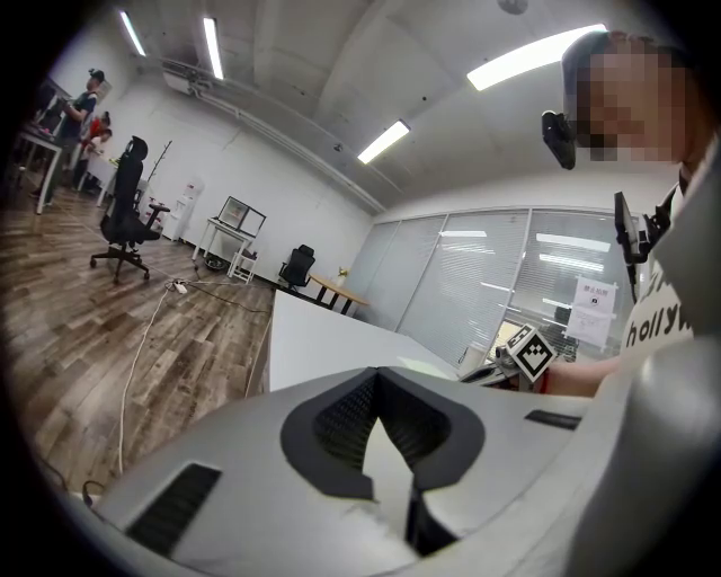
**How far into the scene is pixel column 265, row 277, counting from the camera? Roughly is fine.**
3.1 m

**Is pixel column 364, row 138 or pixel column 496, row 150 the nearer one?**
Pixel column 496, row 150

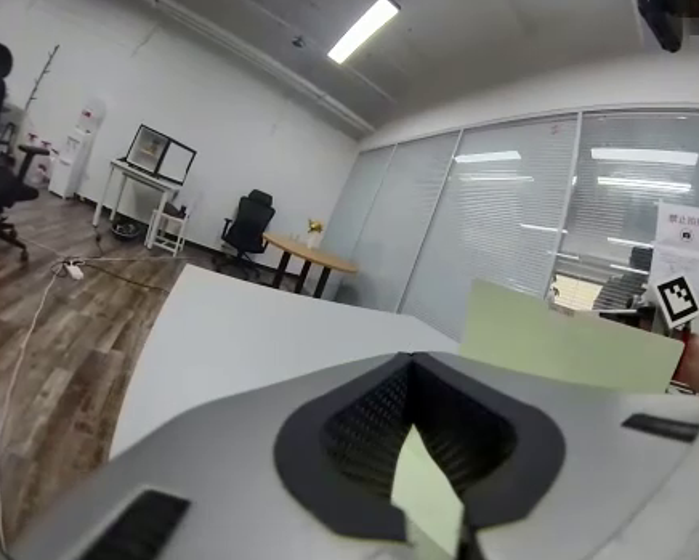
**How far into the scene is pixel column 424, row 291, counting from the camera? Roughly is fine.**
1.8 m

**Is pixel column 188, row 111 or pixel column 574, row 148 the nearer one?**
Pixel column 574, row 148

